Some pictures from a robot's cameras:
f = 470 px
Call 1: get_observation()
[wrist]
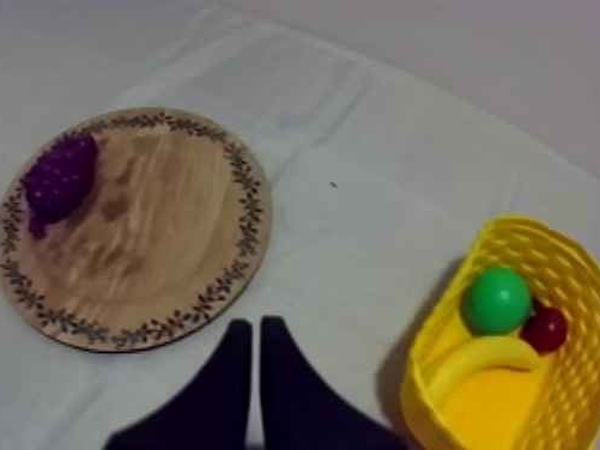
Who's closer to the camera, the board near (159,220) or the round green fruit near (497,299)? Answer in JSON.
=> {"result": "round green fruit"}
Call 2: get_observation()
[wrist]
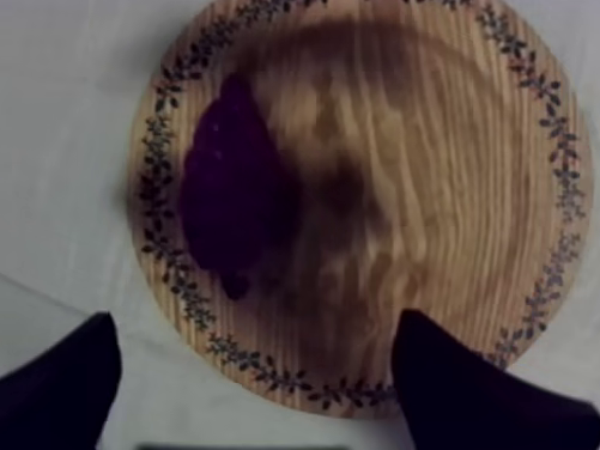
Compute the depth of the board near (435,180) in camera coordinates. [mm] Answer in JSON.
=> {"result_mm": 281}
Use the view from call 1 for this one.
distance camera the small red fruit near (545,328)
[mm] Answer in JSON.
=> {"result_mm": 403}
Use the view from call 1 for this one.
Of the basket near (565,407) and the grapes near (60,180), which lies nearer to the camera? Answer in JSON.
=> {"result": "basket"}
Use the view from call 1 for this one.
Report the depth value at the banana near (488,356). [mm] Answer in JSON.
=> {"result_mm": 393}
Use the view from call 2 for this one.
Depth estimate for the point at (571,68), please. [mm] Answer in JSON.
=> {"result_mm": 263}
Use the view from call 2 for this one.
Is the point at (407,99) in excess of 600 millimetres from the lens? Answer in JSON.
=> {"result": false}
